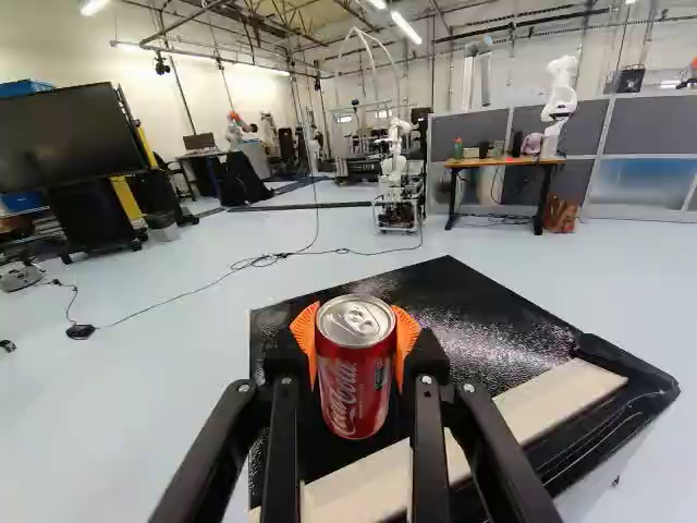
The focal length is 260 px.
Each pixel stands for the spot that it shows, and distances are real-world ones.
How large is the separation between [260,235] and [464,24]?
7.351 metres

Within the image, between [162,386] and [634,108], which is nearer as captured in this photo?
[162,386]

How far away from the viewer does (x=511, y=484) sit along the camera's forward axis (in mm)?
84

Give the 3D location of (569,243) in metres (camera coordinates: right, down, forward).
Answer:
(1.959, -0.284, 2.448)

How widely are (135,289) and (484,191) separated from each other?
12.928 feet

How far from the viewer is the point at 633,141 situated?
249.8 centimetres

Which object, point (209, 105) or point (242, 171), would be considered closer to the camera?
point (242, 171)

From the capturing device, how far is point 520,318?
42.0 centimetres

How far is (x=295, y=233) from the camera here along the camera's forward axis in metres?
3.357

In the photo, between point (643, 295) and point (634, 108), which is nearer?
point (643, 295)

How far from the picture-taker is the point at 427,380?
0.127 metres

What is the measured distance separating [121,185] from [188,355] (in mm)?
3814

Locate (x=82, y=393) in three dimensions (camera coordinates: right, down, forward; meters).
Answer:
(-1.504, 0.646, 1.345)

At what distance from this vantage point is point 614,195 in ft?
9.046

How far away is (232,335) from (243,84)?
7.470 metres

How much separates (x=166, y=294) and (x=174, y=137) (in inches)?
205.11

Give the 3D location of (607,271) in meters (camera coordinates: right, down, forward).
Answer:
(1.869, -0.014, 1.961)

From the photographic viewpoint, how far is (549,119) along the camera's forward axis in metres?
2.142

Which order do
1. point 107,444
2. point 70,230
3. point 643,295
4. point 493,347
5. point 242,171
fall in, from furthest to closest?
1. point 242,171
2. point 70,230
3. point 643,295
4. point 107,444
5. point 493,347

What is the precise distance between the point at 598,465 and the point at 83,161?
4292 millimetres

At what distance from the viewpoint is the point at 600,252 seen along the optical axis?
2.241 m

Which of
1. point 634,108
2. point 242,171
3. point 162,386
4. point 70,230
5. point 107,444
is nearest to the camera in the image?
point 107,444

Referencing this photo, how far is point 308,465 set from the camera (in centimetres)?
26.2
